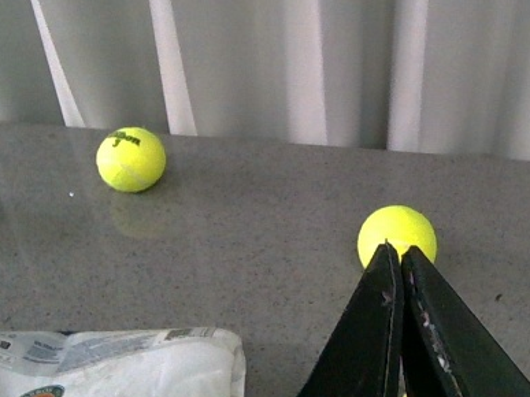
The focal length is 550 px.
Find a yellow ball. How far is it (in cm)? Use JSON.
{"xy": [129, 159], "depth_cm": 55.5}
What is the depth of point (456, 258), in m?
0.507
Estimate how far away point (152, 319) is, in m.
0.441
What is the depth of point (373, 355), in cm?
7.1
